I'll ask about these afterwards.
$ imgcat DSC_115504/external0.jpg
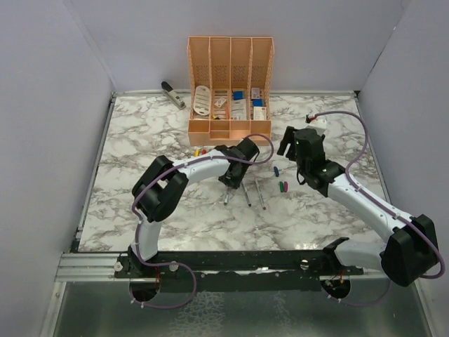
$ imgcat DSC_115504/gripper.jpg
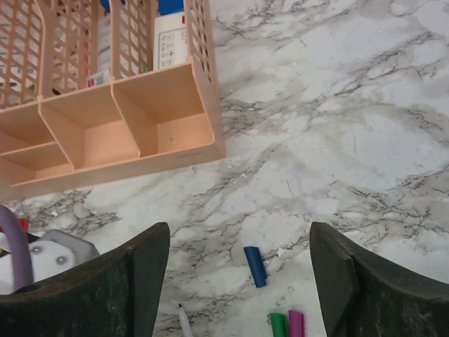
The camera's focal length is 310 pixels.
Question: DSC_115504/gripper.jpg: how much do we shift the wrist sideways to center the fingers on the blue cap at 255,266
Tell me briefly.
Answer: My estimate is 0.009 m to the right.

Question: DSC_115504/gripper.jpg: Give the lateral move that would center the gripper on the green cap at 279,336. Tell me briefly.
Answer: About 0.030 m to the right, I think.

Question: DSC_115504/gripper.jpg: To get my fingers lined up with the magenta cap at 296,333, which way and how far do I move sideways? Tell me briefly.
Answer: For the magenta cap at 296,333: 0.046 m to the right.

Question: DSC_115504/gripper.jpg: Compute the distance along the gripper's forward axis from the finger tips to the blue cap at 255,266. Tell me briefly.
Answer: 0.055 m.

